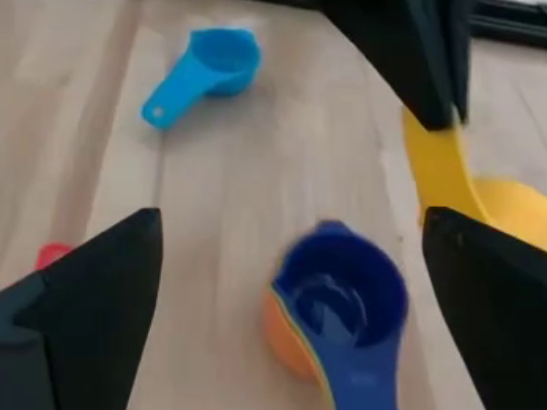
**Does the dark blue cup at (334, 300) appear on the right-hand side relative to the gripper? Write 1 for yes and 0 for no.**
1

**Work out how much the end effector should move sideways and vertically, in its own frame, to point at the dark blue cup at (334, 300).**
4.9 cm right / 15.4 cm down.

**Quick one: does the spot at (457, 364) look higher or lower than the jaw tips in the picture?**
Lower.

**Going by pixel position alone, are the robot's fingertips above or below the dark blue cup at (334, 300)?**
Above.

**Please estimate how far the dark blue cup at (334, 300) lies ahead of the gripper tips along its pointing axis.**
17.3 cm.

